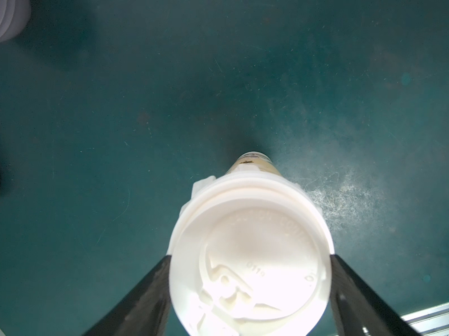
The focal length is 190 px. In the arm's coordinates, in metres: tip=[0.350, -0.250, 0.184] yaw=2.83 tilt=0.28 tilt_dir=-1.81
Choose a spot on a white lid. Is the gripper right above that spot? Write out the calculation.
White lid: pixel (252, 244)
Spot straight below the gripper: (250, 269)
Error right in the image ≈ 0.001 m
Error up in the image ≈ 0.015 m
Image right, in the arm's axes = (cos(yaw), sin(yaw)) = (cos(2.83), sin(2.83)) = (-0.952, 0.307)
Image up, in the arm's axes = (-sin(yaw), cos(yaw)) = (-0.307, -0.952)
Move = error right × image right + error up × image up = 0.001 × (-0.952, 0.307) + 0.015 × (-0.307, -0.952) = (-0.006, -0.014) m
New position = tip + move = (0.350, -0.250) + (-0.006, -0.014) = (0.344, -0.264) m
Distance to move = √((-0.006)² + (-0.014)²) = 0.015 m
Lined up (within 0.02 m)? 0.015 < 0.02, so yes
